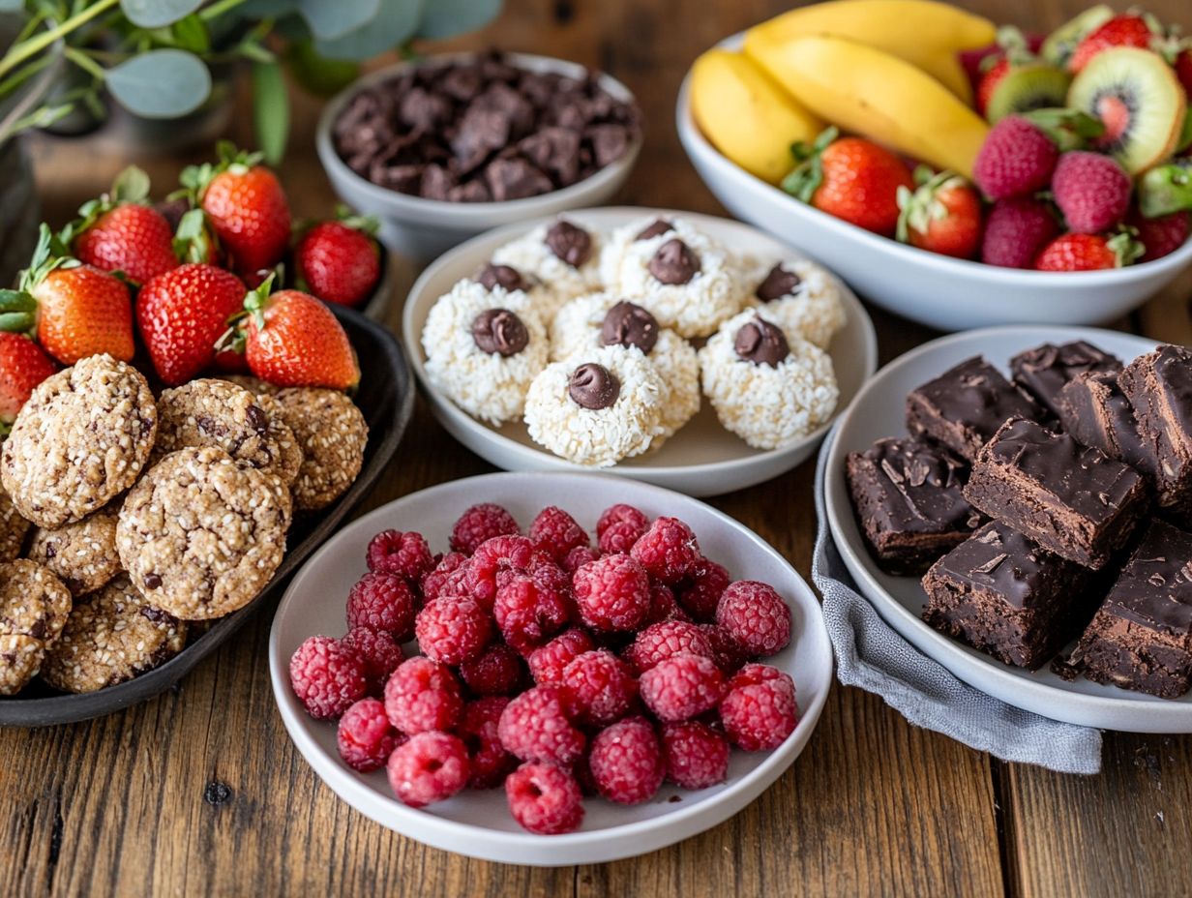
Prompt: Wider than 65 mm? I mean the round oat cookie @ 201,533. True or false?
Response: false

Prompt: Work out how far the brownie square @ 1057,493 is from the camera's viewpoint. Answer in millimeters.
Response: about 531 mm

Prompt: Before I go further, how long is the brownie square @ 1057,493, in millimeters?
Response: about 53 mm

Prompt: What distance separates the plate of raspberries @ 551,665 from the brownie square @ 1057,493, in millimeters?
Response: about 165 mm

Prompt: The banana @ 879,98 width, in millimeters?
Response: about 34 mm

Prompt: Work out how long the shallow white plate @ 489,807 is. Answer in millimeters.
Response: about 171 mm

